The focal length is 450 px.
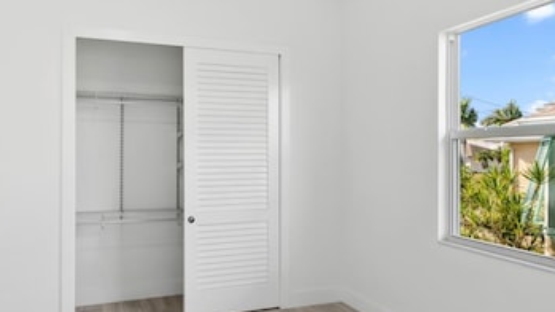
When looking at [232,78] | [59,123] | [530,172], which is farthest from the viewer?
[232,78]

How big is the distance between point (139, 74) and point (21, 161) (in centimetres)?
132

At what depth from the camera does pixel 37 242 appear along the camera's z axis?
9.51ft

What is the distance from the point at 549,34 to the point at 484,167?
80cm

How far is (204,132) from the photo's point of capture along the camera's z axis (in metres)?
3.41

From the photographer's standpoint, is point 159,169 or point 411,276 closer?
point 411,276

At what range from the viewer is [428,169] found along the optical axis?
9.77 ft

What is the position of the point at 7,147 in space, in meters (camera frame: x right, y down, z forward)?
(-1.80, -0.06, 2.83)

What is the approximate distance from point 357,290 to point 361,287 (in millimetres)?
76

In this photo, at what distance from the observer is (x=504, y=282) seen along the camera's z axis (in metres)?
2.47

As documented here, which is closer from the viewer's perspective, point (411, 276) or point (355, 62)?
point (411, 276)

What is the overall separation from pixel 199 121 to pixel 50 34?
3.93 ft

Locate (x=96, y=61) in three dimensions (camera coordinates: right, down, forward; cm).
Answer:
(-154, -80, 367)

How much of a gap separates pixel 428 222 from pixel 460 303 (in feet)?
1.68

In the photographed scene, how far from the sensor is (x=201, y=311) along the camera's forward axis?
11.2 ft

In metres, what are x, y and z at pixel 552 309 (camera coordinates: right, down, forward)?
(1.27, 0.72, 2.23)

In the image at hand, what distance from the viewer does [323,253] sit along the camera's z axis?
3.84 m

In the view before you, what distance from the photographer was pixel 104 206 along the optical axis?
374 cm

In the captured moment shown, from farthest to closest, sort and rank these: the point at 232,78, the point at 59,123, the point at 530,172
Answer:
the point at 232,78
the point at 59,123
the point at 530,172

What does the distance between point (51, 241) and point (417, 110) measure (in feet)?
8.56

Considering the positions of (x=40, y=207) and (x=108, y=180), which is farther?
(x=108, y=180)

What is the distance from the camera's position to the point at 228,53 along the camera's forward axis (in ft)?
11.5

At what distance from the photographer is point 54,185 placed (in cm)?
294
